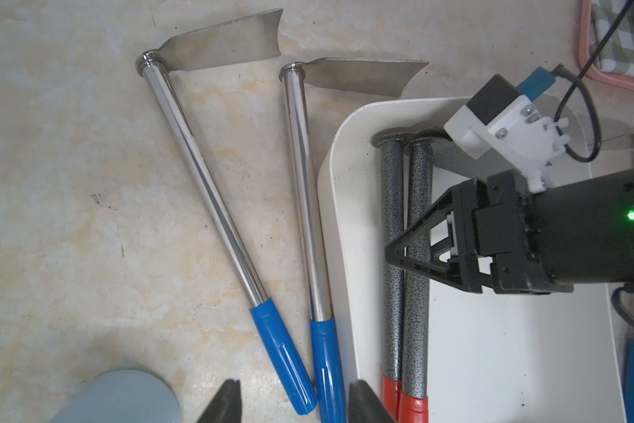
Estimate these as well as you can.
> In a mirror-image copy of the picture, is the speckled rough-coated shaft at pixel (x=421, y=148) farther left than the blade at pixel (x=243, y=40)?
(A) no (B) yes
(B)
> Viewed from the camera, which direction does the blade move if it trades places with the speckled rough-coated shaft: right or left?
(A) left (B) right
(B)
